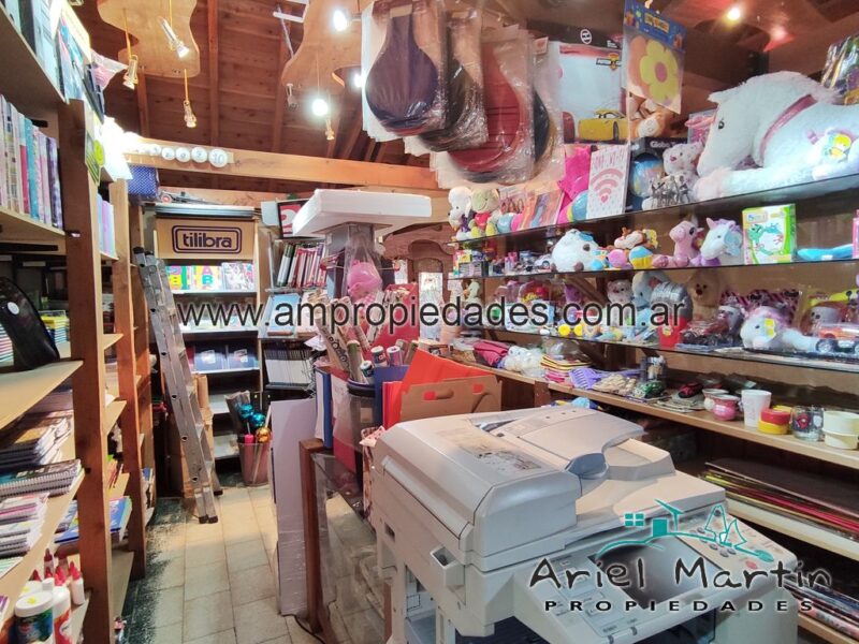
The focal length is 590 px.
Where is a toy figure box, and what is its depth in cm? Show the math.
Pixel: (770, 234)
Edge pixels: (759, 263), (780, 206)
Span in the image = √((780 − 759)² + (263 − 206)²) = 61 px
Physical span ≈ 18.7 cm
Depth = focal length × physical span ÷ span in the image = 590 × 18.7 ÷ 61 = 180.9 cm
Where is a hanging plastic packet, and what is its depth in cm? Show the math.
Pixel: (504, 112)
Edge pixels: (496, 180), (514, 27)
Span in the image = √((514 − 496)² + (180 − 27)²) = 154 px
Physical span ≈ 38.6 cm
Depth = focal length × physical span ÷ span in the image = 590 × 38.6 ÷ 154 = 147.9 cm
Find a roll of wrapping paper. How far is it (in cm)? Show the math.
Pixel: (333, 347)
Edge pixels: (316, 318), (346, 368)
Span in the image = √((346 − 316)² + (368 − 318)²) = 58 px
Physical span ≈ 20.4 cm
Depth = focal length × physical span ÷ span in the image = 590 × 20.4 ÷ 58 = 207.5 cm
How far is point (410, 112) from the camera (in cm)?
141.0
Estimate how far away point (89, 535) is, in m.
1.91
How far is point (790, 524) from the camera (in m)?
1.77
